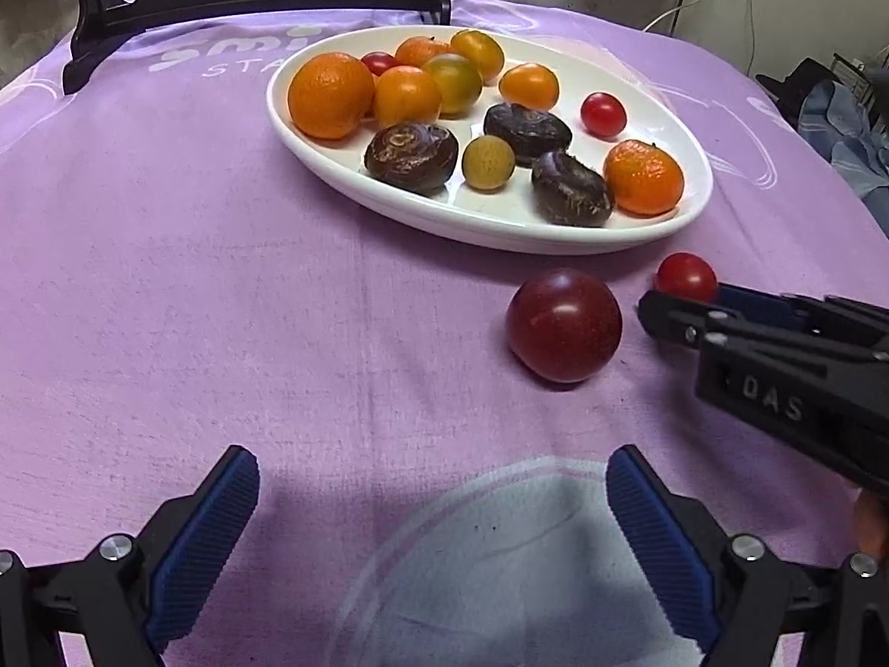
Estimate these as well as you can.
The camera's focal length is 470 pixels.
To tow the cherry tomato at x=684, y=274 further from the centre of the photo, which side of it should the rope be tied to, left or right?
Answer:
right
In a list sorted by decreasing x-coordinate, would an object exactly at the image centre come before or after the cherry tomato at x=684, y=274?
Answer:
after
